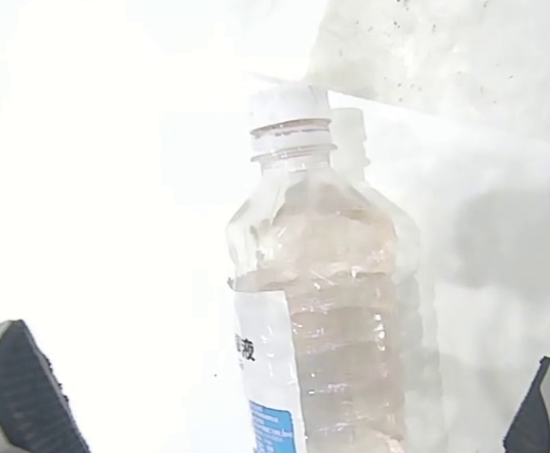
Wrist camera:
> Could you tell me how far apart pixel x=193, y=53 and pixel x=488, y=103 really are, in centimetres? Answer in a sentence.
Pixel x=193, y=53 and pixel x=488, y=103 are 12.6 centimetres apart.
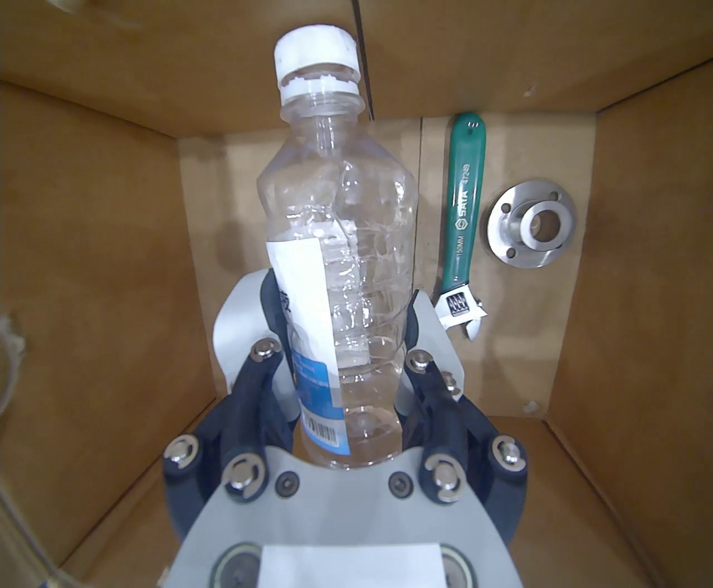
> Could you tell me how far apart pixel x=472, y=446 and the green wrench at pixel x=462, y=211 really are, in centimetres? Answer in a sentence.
Pixel x=472, y=446 and the green wrench at pixel x=462, y=211 are 14.4 centimetres apart.
